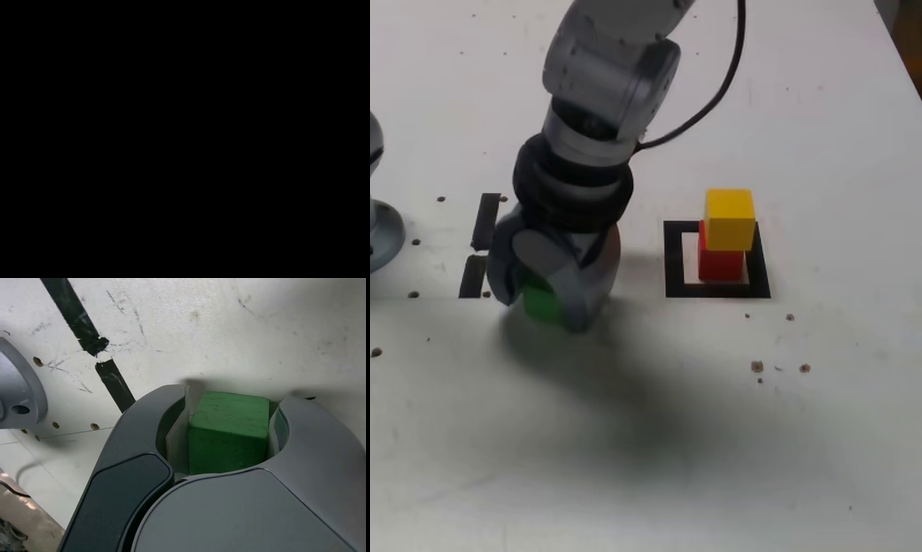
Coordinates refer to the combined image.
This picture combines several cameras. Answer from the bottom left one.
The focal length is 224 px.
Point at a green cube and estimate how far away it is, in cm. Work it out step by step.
Pixel: (229, 428)
Edges: (188, 432), (268, 435)
Size in the image = √((268 - 188)² + (435 - 432)²) = 80 px
Physical size ≈ 3.8 cm
Depth = focal length · physical size / size in the image = 224 · 3.8 / 80 = 10.6 cm
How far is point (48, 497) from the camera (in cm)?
34.6
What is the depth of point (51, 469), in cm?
28.2
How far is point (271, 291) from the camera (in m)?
0.101
